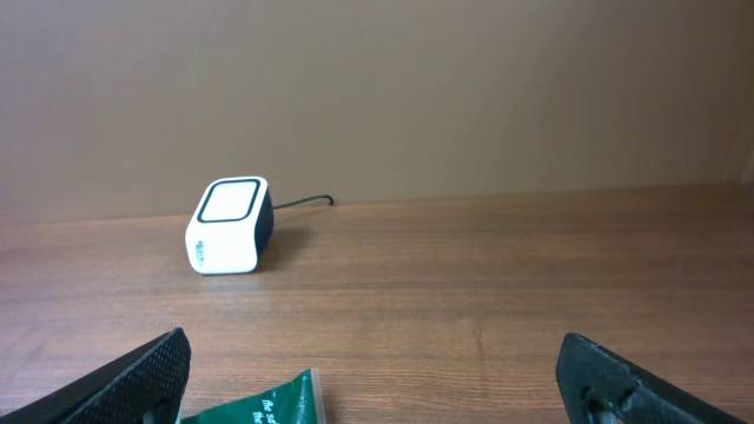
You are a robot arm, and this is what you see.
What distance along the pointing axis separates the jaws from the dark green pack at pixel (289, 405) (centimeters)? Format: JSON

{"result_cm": 11.8}

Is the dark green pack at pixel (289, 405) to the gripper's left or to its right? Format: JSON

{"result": "left"}

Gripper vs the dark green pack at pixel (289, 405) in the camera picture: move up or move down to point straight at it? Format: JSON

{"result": "down"}

